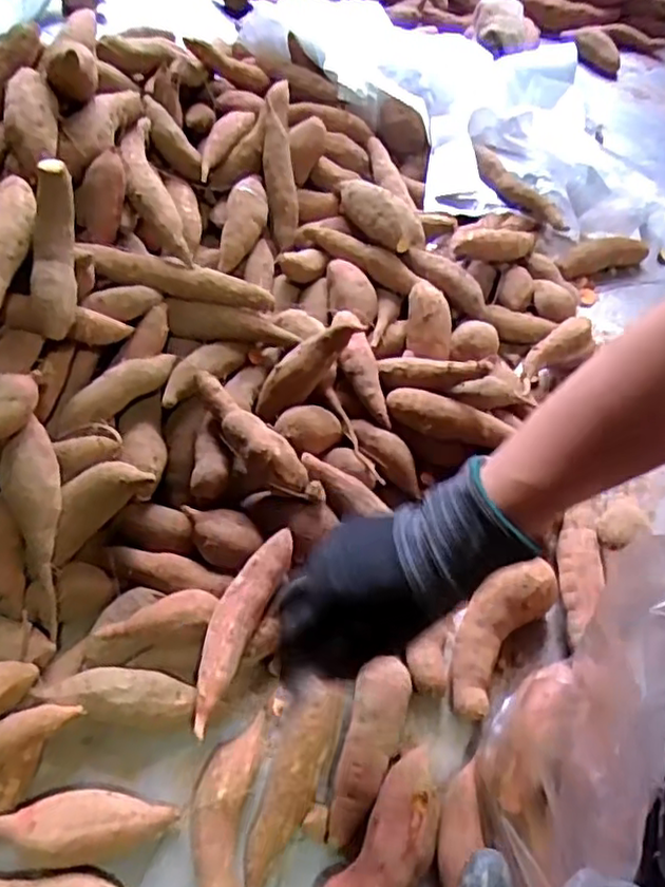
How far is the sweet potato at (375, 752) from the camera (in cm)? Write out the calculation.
Edges: (391, 656), (347, 844)
True size ~ 12.8 cm
Size in pixels = sqrt((391 - 347)**2 + (844 - 656)**2) = 193 px
Focal length ~ 700 px
Depth = focal length * true size / size in pixels = 700 * 12.8 / 193 = 46.4 cm
